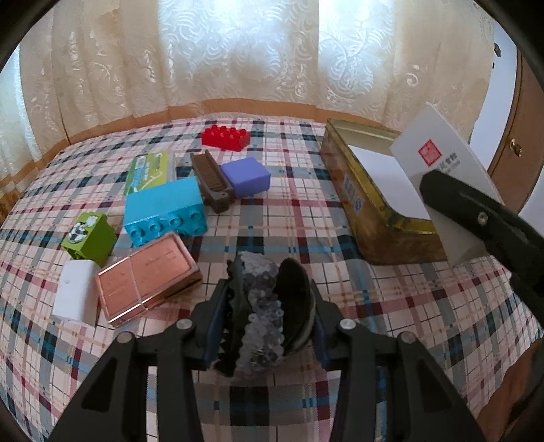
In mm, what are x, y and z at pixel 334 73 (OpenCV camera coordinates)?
(123, -286, 276)

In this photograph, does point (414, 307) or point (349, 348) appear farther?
point (414, 307)

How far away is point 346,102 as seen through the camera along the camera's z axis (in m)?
0.320

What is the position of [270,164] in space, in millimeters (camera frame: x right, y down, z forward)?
(6, -81, 239)

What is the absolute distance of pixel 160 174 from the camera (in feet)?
0.561

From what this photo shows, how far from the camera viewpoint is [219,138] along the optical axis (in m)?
0.255

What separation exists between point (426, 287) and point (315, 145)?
244 millimetres

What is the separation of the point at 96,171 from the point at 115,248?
184 mm

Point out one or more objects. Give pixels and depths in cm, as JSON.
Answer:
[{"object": "dark sequinned hair clip", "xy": [264, 306], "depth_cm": 9.4}]

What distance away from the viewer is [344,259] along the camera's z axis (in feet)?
0.506

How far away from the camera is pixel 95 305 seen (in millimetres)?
103

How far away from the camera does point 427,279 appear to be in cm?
14.3

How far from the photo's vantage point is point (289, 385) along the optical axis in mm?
93

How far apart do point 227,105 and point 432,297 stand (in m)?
0.426

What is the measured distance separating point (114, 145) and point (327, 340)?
0.420 metres

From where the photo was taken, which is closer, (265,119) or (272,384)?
(272,384)

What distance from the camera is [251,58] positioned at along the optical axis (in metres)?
0.267

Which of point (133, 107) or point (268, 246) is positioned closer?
point (268, 246)
